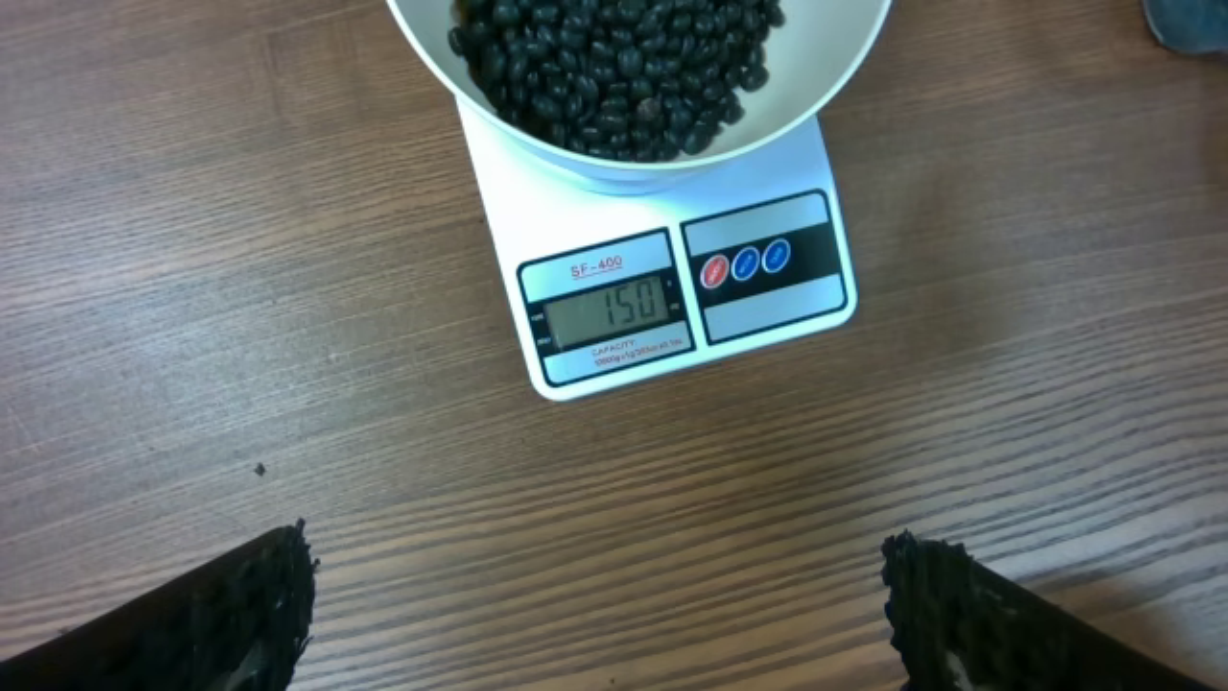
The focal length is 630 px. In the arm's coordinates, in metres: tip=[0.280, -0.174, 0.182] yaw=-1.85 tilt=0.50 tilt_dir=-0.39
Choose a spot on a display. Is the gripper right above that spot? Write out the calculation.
Display: pixel (613, 306)
Going straight down, the gripper lands at: (586, 436)
Offset right in the image ≈ 0.010 m
Offset up in the image ≈ 0.058 m
Image right, in the arm's axes = (cos(yaw), sin(yaw)) = (cos(-1.85), sin(-1.85)) = (-0.276, -0.961)
Image up, in the arm's axes = (-sin(yaw), cos(yaw)) = (0.961, -0.276)
Move = offset right · image right + offset up · image up = 0.010 · (-0.276, -0.961) + 0.058 · (0.961, -0.276) = (0.053, -0.026) m
Target = tip + move = (0.280, -0.174) + (0.053, -0.026) = (0.333, -0.200) m
Distance to move = √(0.053² + (-0.026)²) = 0.059 m
Lined up (within 0.02 m)? 0.059 ≥ 0.02, so no
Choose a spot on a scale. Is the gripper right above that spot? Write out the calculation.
Scale: pixel (685, 288)
Going straight down, the gripper lands at: (586, 436)
Offset right in the image ≈ 0.042 m
Offset up in the image ≈ 0.066 m
Image right, in the arm's axes = (cos(yaw), sin(yaw)) = (cos(-1.85), sin(-1.85)) = (-0.276, -0.961)
Image up, in the arm's axes = (-sin(yaw), cos(yaw)) = (0.961, -0.276)
Move = offset right · image right + offset up · image up = 0.042 · (-0.276, -0.961) + 0.066 · (0.961, -0.276) = (0.052, -0.059) m
Target = tip + move = (0.280, -0.174) + (0.052, -0.059) = (0.332, -0.233) m
Distance to move = √(0.052² + (-0.059)²) = 0.079 m
Lined up (within 0.02 m)? 0.079 ≥ 0.02, so no
